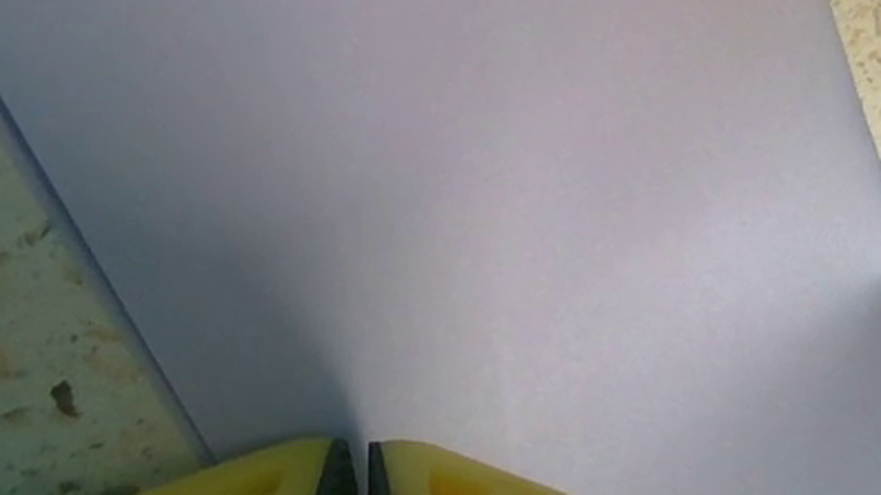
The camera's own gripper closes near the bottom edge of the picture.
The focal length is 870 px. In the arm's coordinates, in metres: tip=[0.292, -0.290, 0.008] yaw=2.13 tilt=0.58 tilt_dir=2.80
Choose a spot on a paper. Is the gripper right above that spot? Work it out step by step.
Paper: at (473, 145)
Where the gripper would land: (351, 482)
Offset right in the picture ≈ 0.015 m
Offset up in the picture ≈ 0.037 m
Picture right, in the arm's axes = (cos(yaw), sin(yaw)) = (cos(2.13), sin(2.13)) = (-0.531, 0.848)
Picture up, in the arm's axes = (-sin(yaw), cos(yaw)) = (-0.848, -0.531)
Move = offset right × picture right + offset up × picture up = 0.015 × (-0.531, 0.848) + 0.037 × (-0.848, -0.531) = (-0.039, -0.007) m
Goal = tip + move = (0.292, -0.290) + (-0.039, -0.007) = (0.253, -0.297) m
Distance to move = √((-0.039)² + (-0.007)²) = 0.040 m
Lined up (within 0.02 m)? 0.040 ≥ 0.02, so no
